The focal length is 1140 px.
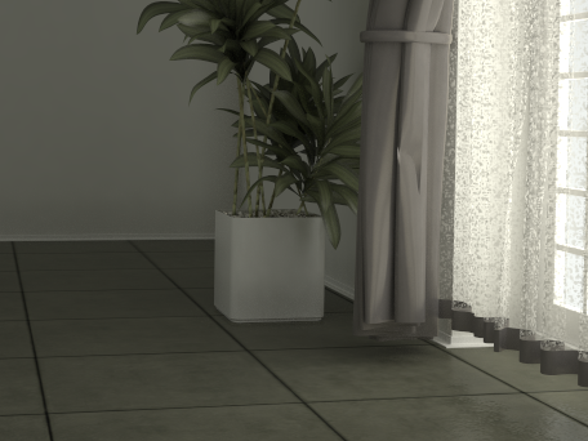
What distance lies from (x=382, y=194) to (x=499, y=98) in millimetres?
436

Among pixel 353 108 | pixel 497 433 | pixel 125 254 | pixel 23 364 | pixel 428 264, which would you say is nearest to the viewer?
pixel 497 433

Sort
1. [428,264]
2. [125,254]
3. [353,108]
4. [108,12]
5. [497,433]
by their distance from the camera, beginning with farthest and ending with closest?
1. [108,12]
2. [125,254]
3. [353,108]
4. [428,264]
5. [497,433]

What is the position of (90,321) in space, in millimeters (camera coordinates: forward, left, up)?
(3803, 677, -336)

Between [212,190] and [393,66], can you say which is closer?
[393,66]

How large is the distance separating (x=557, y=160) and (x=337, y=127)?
1195mm

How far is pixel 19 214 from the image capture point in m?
6.09

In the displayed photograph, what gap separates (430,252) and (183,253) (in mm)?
2521

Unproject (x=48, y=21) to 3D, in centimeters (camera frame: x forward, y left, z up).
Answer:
(603, 132, 107)

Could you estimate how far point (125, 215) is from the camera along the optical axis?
6.24 m

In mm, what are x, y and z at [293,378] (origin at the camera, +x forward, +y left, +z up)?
(3060, 3, -417)

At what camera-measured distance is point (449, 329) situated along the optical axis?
3.55m

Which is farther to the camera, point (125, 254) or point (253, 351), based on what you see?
point (125, 254)

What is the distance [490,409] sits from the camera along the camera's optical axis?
2790 millimetres

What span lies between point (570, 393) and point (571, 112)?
75 cm

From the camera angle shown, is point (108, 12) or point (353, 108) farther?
point (108, 12)

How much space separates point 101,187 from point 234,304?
2.54 m

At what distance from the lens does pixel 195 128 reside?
248 inches

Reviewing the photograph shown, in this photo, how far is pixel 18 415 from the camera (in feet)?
8.61

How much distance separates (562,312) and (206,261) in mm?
2884

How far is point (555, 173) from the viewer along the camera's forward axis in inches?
105

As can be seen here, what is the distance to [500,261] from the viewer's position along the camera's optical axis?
3068 millimetres

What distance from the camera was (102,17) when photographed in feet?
20.0
